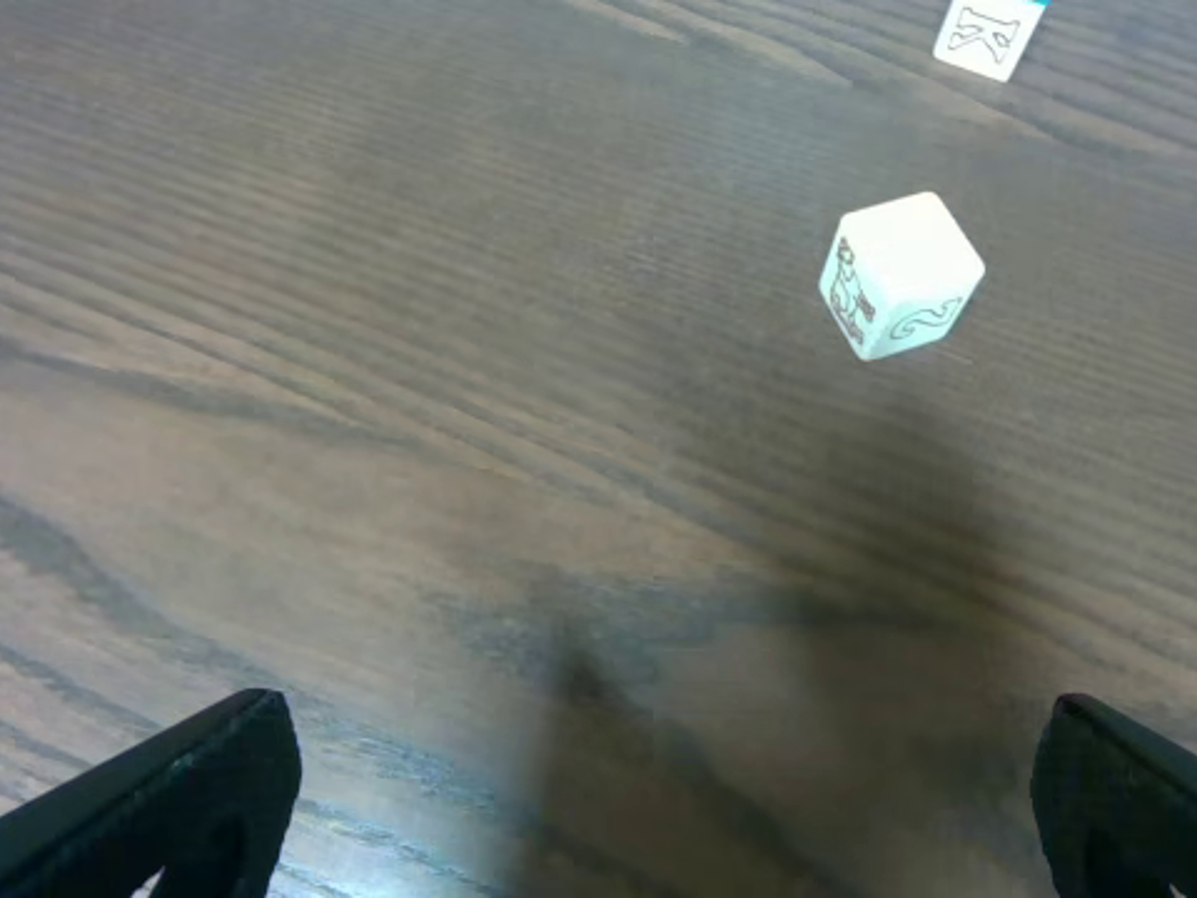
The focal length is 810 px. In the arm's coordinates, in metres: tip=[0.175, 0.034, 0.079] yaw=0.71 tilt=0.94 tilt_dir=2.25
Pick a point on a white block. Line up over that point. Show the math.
White block: pixel (906, 270)
Going straight down, the gripper lands at: (629, 799)
Offset right in the image ≈ 0.067 m
Offset up in the image ≈ 0.123 m
Image right, in the arm's axes = (cos(yaw), sin(yaw)) = (cos(0.71), sin(0.71)) = (0.758, 0.652)
Image up, in the arm's axes = (-sin(yaw), cos(yaw)) = (-0.652, 0.758)
Move = offset right × image right + offset up × image up = 0.067 × (0.758, 0.652) + 0.123 × (-0.652, 0.758) = (-0.029, 0.137) m
Goal = tip + move = (0.175, 0.034) + (-0.029, 0.137) = (0.146, 0.171) m
Length of the move = √((-0.029)² + 0.137²) = 0.140 m
Lined up to begin with (within 0.02 m)? 0.140 ≥ 0.02, so no
